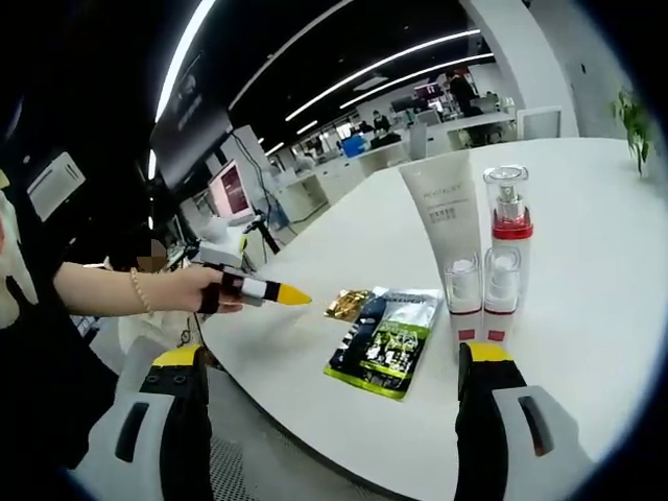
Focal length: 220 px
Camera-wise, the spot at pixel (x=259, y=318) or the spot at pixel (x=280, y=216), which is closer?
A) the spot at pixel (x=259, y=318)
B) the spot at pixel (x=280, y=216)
A
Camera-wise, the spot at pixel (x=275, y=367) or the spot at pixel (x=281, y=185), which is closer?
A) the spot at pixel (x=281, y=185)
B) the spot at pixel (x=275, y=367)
B
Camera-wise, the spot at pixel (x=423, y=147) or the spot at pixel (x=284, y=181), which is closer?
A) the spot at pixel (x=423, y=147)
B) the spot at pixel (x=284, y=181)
A
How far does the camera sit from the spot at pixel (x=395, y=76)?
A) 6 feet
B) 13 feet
B
